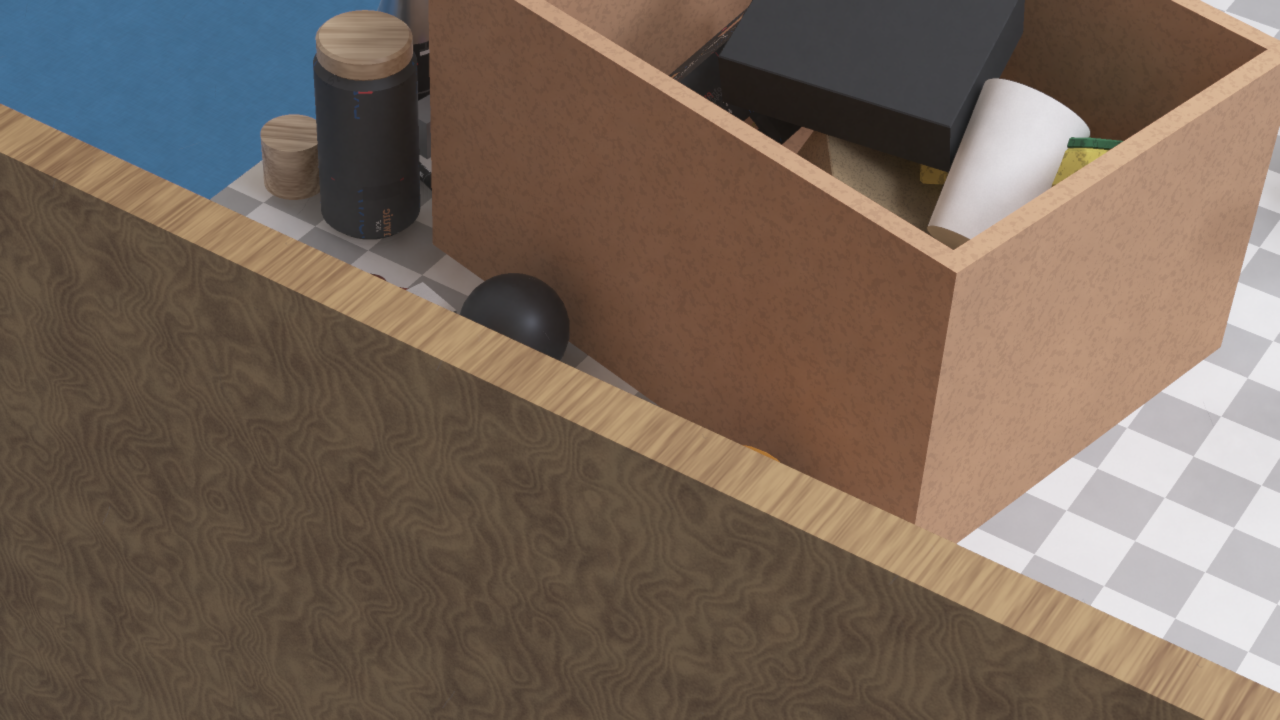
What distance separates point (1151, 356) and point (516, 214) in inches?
15.26

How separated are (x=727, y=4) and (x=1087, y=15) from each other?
27.7 centimetres

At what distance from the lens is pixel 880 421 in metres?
1.28

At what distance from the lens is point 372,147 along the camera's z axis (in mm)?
1478

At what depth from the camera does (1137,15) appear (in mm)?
1402

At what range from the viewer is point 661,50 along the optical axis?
5.188 feet

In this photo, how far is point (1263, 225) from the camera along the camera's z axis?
5.199 feet

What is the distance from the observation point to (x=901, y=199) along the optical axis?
55.49 inches

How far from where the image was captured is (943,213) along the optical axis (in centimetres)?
135.7

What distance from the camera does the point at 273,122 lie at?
5.112 feet

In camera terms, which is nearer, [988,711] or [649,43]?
[988,711]

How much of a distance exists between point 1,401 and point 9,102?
2.24m

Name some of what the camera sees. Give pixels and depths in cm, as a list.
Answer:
- cup (1002,159): 134.7 cm

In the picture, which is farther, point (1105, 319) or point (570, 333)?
point (570, 333)

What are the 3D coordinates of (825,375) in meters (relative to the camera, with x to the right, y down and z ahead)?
(0.100, 0.008, 1.294)

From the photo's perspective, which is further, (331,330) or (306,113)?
(306,113)

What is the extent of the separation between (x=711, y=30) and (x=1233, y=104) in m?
0.41

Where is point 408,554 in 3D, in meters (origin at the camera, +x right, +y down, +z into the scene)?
(-0.075, 0.063, 0.780)
